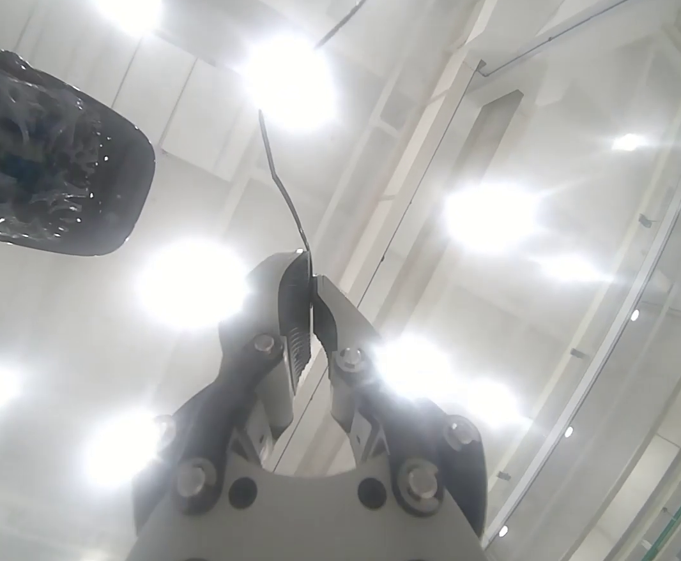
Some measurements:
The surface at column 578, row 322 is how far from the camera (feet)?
11.9 feet.
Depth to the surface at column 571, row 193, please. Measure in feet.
13.2 feet.
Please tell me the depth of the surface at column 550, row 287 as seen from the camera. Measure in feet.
12.8 feet.
